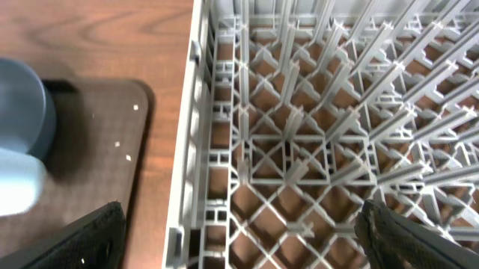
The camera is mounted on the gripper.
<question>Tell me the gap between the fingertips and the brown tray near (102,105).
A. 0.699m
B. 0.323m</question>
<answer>B</answer>
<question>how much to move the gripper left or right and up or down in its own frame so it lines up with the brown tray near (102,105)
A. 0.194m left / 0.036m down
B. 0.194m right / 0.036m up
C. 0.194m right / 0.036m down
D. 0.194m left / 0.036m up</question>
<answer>A</answer>
